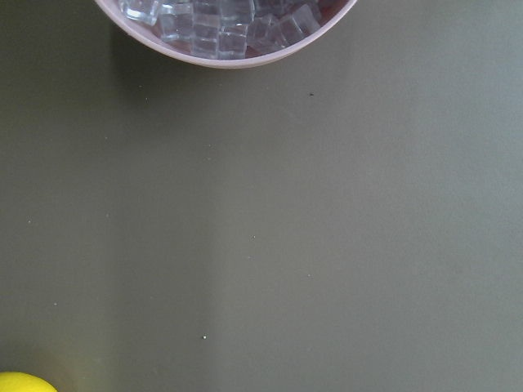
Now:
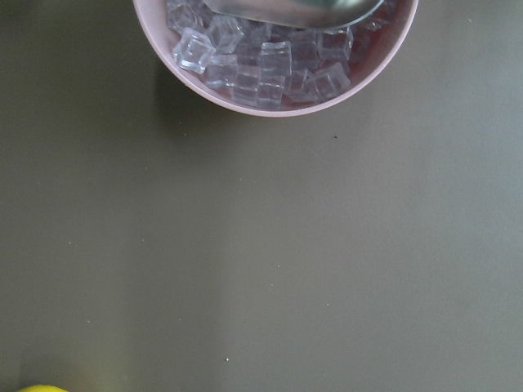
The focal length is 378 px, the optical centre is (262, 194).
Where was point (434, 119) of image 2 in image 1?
[418, 70]
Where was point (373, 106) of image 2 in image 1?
[350, 58]
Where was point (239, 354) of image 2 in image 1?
[219, 332]
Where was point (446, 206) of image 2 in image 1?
[434, 165]
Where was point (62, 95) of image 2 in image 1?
[10, 63]
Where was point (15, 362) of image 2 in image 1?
out of view
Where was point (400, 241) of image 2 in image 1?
[385, 205]
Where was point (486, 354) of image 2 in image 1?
[481, 322]
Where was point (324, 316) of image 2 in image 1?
[307, 289]
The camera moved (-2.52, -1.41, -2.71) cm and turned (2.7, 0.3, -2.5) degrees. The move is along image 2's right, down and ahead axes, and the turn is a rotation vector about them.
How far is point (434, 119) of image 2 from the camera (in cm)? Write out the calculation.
In image 1: (418, 70)
Lens distortion: small
Corrected for the turn = (418, 70) rotated by (-2.7, -0.3, 2.5) degrees = (418, 96)
Disparity in y = 96 - 119 = -23 px
Pixels from centre = 96 - 194 = -98 px
Depth = (focal length × move down - pixels from centre × move ahead) / disparity = (378 × (-1.41) - (-98) × (-2.71)) / (-23) = (-532.98 - 265.58) / (-23) = -798.56 / (-23) = 34.7 cm
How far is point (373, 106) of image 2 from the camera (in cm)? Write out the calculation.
In image 1: (350, 58)
Lens distortion: small
Corrected for the turn = (350, 58) rotated by (-2.7, -0.3, 2.5) degrees = (352, 82)
Disparity in y = 82 - 106 = -24 px
Pixels from centre = 82 - 194 = -112 px
Depth = (focal length × move down - pixels from centre × move ahead) / disparity = (378 × (-1.41) - (-112) × (-2.71)) / (-24) = (-532.98 - 303.52) / (-24) = -836.5 / (-24) = 34.9 cm
